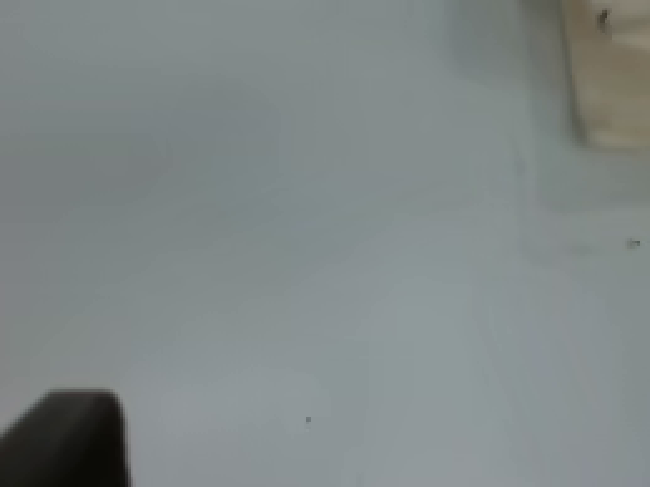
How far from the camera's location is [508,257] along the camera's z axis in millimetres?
398

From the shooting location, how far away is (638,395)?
37.8cm

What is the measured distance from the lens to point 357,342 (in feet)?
1.28

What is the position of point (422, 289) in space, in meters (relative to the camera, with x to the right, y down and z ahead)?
(0.025, 0.012, 0.395)

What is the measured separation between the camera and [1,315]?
1.317 feet

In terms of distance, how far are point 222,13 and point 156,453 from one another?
13.1 cm

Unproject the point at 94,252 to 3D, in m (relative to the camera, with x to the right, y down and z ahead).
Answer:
(-0.060, 0.002, 0.407)

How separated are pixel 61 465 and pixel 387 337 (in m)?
0.28

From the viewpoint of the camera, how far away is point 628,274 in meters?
0.39

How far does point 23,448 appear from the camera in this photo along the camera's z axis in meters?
0.11

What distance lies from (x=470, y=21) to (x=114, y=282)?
124 mm

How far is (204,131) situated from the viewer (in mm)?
422

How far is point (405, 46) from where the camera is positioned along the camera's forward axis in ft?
1.41

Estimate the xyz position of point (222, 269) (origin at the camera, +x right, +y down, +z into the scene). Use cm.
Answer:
(-2.7, 0.7, 40.2)

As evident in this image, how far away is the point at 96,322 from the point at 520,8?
5.82 inches

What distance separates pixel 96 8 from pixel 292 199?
3.40 inches

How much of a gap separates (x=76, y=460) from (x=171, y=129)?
31.7 centimetres

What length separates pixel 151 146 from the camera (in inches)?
16.57
